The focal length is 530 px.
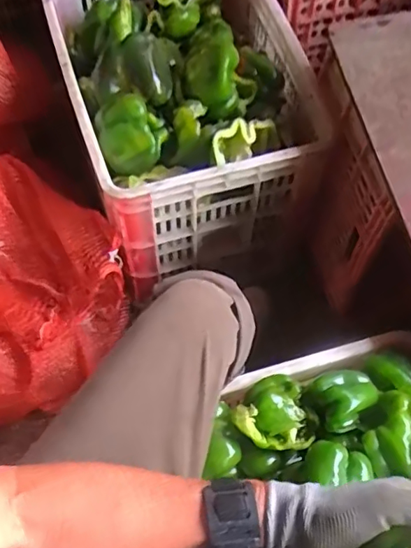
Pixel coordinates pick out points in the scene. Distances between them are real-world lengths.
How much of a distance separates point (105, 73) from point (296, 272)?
44.6 centimetres

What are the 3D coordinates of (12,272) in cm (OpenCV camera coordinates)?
(-33.8, 0.8, 94.6)

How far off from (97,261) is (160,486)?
0.561 meters

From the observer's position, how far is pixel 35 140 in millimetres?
1193

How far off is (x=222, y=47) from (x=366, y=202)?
310 millimetres

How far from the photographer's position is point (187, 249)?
0.939 meters

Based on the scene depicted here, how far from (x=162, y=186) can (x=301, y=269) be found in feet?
1.056

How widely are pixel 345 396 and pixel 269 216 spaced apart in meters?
0.444

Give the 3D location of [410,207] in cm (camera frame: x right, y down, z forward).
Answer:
(24.2, -6.6, 68.5)

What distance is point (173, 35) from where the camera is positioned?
1.074 metres

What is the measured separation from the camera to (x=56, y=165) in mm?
1164

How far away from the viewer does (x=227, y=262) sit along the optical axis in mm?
990

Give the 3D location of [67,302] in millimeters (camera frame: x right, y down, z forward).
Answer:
(-242, 58, 936)

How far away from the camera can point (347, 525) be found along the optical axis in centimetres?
32.0

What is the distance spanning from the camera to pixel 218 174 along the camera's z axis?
822mm

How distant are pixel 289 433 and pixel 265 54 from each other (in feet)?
2.277

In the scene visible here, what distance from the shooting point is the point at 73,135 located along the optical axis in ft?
3.830

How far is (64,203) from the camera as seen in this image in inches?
39.19
